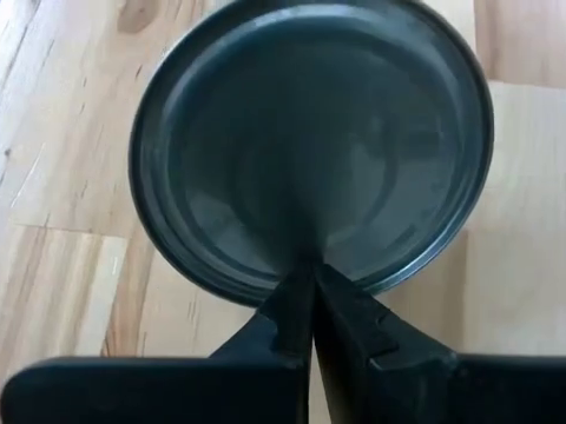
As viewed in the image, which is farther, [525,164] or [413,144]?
[525,164]

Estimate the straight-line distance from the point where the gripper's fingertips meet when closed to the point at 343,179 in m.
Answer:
0.031

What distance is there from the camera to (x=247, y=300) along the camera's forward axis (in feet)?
0.365

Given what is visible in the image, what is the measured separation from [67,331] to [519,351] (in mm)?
155

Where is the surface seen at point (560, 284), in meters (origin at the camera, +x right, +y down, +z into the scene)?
(0.101, 0.026, 0.138)

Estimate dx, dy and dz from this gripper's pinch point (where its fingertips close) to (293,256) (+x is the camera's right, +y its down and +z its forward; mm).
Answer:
(-6, -7, 2)

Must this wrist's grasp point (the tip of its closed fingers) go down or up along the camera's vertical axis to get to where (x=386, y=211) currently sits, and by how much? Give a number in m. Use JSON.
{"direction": "up", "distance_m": 0.020}

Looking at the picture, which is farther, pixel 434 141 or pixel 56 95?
pixel 56 95

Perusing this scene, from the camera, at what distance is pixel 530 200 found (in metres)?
0.148

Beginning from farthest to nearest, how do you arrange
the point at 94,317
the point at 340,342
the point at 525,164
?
the point at 525,164 > the point at 94,317 > the point at 340,342

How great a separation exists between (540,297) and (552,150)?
0.203 feet

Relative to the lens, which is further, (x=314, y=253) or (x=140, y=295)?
(x=140, y=295)

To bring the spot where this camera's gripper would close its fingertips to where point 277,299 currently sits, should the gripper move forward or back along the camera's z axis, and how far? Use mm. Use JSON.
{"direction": "back", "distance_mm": 30}

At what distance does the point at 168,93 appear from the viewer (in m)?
0.106

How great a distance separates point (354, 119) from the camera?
0.111 meters

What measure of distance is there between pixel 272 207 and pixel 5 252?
10.3 cm

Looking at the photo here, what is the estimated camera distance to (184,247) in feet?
0.361

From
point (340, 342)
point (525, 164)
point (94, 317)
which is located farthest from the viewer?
point (525, 164)

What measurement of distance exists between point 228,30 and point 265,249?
2.43 inches

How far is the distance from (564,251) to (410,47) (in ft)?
0.325

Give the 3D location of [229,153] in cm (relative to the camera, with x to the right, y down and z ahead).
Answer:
(-1.6, -1.7, 11.2)

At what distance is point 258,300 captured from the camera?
11.1 centimetres

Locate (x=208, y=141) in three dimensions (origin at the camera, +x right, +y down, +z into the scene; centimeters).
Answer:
(-2.2, -2.0, 11.1)

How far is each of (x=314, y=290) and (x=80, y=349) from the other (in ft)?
0.297

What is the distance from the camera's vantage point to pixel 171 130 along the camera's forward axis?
0.109 metres

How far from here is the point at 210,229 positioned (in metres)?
0.112

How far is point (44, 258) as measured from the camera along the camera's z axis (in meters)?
0.137
